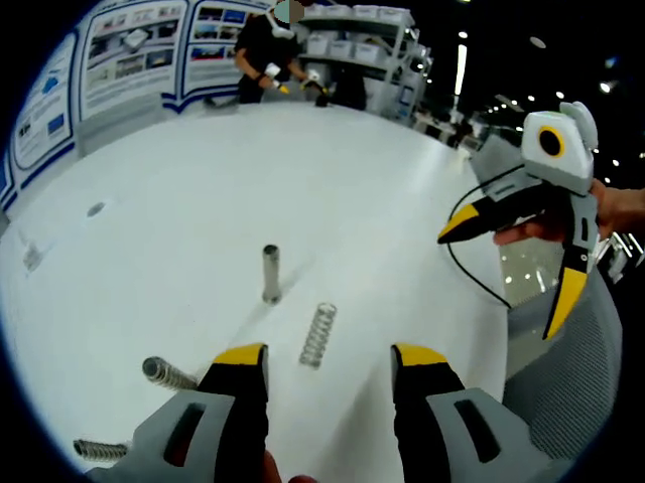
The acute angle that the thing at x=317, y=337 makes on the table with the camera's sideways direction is 74 deg.
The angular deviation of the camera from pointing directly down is 48 deg.
